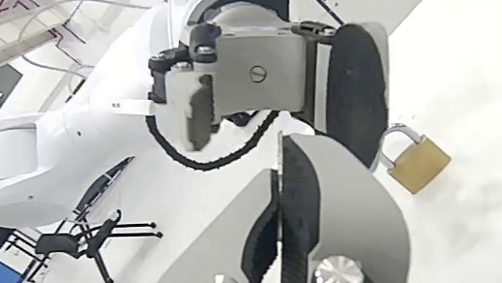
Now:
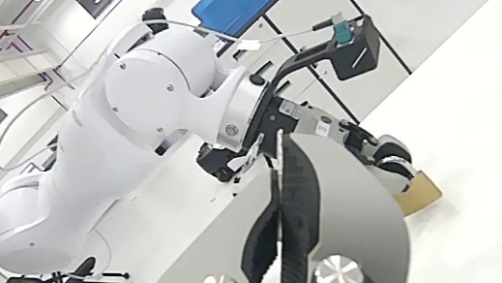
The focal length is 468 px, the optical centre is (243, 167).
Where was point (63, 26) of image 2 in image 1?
out of view
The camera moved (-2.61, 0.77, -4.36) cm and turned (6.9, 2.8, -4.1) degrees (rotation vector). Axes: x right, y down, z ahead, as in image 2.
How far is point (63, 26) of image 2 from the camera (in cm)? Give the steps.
Same point in image 1: out of view, so can't triangulate
Depth: about 609.5 cm
